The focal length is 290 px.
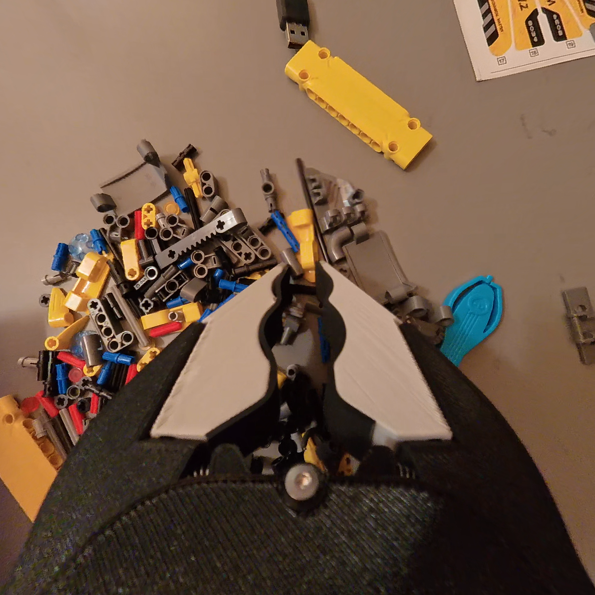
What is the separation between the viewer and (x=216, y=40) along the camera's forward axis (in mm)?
176

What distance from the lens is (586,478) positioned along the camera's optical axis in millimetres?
141

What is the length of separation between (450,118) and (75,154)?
8.56 inches

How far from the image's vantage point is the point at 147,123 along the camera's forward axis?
175 millimetres

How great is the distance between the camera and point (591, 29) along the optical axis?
0.158 meters

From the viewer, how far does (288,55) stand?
172 mm

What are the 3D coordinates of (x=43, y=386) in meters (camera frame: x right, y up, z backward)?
(-0.138, -0.049, -0.166)

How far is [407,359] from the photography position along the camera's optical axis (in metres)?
0.081

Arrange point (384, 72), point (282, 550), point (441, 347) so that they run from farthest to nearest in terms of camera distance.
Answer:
point (384, 72), point (441, 347), point (282, 550)

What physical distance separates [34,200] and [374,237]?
0.646 ft

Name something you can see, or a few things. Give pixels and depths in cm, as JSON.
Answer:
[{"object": "sticker sheet", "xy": [548, 22], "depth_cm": 16.1}, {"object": "long yellow panel", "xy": [358, 103], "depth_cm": 15.8}, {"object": "USB plug", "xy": [294, 11], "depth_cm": 16.3}]

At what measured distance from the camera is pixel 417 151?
0.154 metres

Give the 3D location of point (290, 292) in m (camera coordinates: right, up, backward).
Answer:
(-0.003, 0.002, -0.156)

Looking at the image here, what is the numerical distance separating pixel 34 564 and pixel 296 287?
0.125 m

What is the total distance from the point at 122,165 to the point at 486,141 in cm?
20.8

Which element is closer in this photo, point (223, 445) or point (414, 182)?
point (223, 445)

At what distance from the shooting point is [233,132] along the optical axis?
0.171 m

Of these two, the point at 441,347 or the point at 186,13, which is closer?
the point at 441,347
